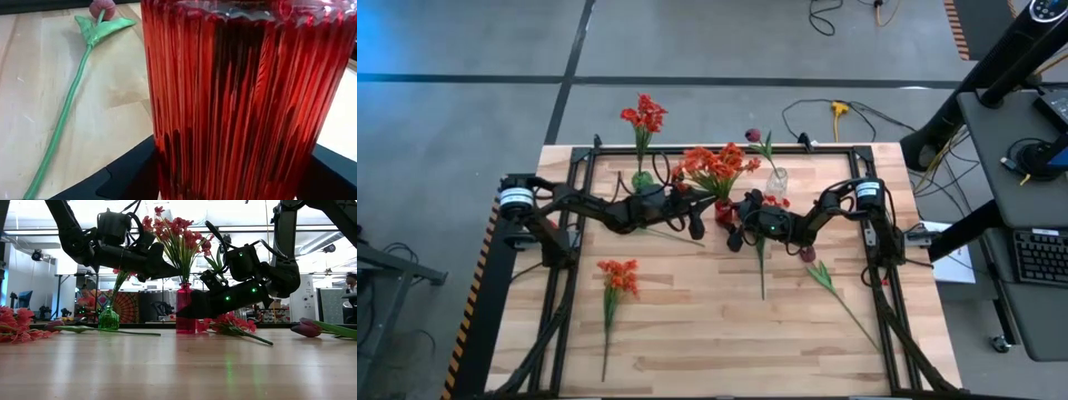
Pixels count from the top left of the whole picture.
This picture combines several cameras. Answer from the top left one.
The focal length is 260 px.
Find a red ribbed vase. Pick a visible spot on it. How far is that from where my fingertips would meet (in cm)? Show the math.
Where the fingertips would meet: at (231, 147), depth ≈ 10.9 cm
Red ribbed vase: at (249, 82), depth ≈ 5.7 cm
Ahead = object depth − fingertip depth = 5.7 − 10.9 = -5.2 cm
Right of the fingertips ≈ -0.1 cm
Down from the fingertips ≈ -2.3 cm
Straight-line distance = √(ahead² + right² + down²) = √((-5.2)² + (-0.1)² + (-2.3)²) = 5.7 cm
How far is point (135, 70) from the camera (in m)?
0.261
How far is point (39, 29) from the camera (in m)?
0.340
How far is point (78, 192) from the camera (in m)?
0.060
